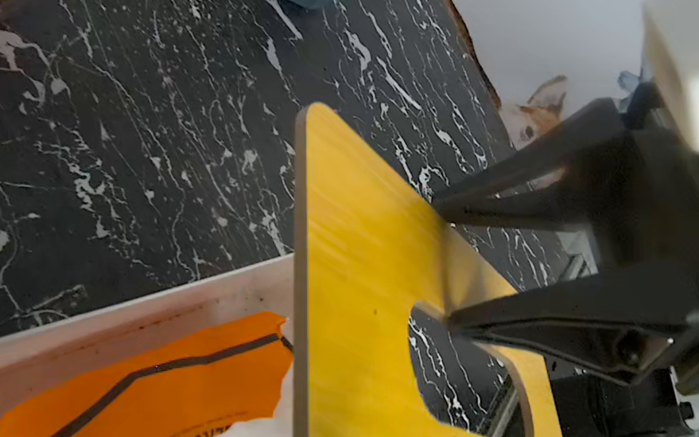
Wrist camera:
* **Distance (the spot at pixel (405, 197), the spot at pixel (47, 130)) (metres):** 0.213
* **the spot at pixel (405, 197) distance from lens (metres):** 0.185
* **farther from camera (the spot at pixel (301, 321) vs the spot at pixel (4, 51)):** spot at pixel (4, 51)
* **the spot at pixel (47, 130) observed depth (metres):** 0.298
